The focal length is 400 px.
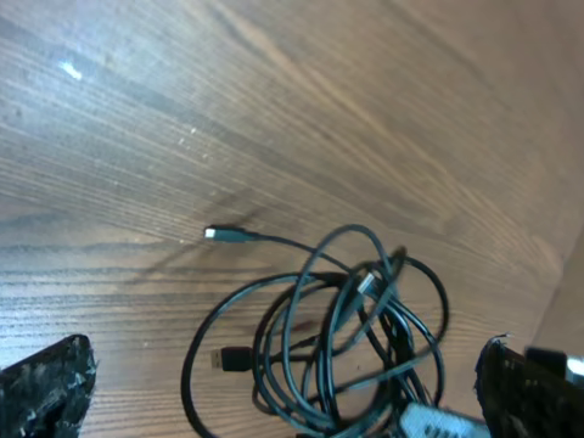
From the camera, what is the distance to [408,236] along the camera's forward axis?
18.27 inches

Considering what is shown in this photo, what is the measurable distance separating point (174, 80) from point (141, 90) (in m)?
0.022

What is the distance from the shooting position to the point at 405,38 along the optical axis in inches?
14.49

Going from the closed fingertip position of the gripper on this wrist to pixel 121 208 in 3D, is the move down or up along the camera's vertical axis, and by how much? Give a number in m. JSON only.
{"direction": "up", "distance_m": 0.041}

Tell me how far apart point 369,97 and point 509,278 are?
49.3 centimetres

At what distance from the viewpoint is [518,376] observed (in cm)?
7.9

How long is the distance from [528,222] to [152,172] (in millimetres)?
638

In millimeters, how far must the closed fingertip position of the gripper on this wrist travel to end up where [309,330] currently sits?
321

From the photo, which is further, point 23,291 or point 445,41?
point 445,41

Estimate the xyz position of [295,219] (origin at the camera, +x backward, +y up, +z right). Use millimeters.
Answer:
(-349, -1, 3)

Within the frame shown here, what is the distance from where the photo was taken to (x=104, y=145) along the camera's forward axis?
0.789 feet

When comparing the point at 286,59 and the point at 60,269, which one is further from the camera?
the point at 286,59

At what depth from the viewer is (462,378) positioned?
68.6 cm

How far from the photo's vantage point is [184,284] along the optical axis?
0.989 ft

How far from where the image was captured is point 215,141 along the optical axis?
284 mm

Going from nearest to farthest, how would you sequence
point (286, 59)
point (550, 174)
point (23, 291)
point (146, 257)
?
point (23, 291), point (146, 257), point (286, 59), point (550, 174)

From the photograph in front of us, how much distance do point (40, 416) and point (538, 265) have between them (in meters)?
0.859

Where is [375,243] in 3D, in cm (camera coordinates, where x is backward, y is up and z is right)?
(-41.9, -2.6, 8.8)

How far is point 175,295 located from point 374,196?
21.7cm

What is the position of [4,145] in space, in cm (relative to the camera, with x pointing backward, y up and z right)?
(-21.0, 4.0, -15.4)

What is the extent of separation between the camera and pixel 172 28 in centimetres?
24.5

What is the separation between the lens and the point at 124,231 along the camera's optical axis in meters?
0.262

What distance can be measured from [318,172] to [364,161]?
0.058m

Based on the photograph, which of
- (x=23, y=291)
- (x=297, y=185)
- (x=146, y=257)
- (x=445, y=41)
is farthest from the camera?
(x=445, y=41)

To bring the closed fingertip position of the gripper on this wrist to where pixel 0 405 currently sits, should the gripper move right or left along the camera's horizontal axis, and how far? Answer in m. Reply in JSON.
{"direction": "left", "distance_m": 0.047}

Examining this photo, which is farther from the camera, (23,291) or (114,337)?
(114,337)

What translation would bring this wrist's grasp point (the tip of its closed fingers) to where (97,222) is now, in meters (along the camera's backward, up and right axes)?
(-0.155, 0.032, -0.122)
